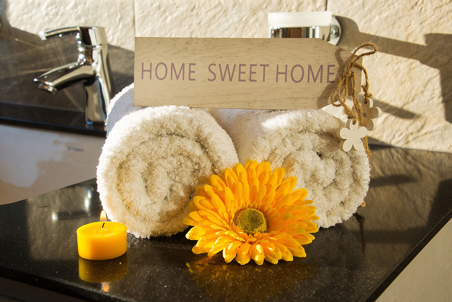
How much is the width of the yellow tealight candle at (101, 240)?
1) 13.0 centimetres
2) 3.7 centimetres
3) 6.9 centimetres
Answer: 2
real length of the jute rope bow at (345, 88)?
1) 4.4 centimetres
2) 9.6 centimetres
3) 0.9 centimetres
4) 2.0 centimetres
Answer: 2
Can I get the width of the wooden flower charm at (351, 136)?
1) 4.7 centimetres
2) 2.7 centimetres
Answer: 2
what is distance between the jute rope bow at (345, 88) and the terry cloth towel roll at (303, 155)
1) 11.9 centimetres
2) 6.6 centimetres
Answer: 2
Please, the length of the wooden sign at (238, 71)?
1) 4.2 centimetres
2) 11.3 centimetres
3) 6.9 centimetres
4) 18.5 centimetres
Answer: 4
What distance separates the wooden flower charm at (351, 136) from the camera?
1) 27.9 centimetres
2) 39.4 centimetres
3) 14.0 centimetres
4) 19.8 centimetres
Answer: 2
